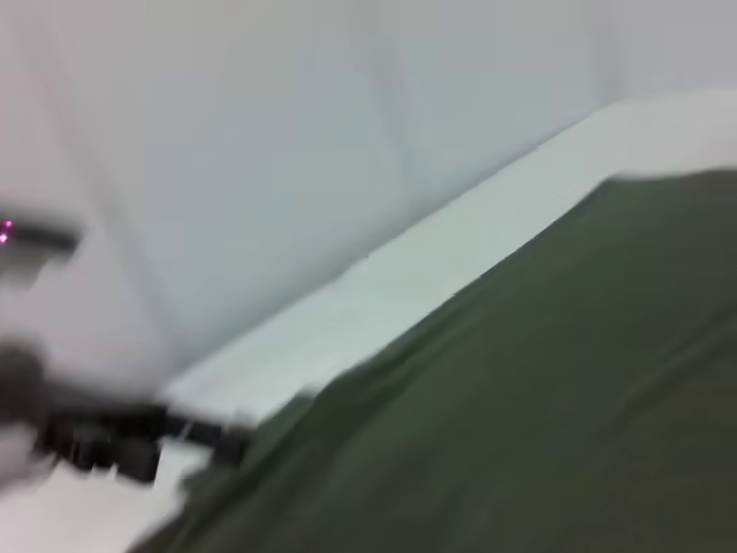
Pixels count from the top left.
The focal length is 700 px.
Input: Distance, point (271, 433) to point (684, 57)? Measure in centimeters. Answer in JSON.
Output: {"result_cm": 84.0}
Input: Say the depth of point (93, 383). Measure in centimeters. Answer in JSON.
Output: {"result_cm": 84.4}
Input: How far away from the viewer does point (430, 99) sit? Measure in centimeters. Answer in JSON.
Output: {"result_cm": 102.4}
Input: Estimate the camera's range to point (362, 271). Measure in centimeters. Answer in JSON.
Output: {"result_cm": 92.8}
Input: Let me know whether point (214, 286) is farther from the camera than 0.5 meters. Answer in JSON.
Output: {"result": true}
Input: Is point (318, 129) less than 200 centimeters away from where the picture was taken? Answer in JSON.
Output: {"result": true}
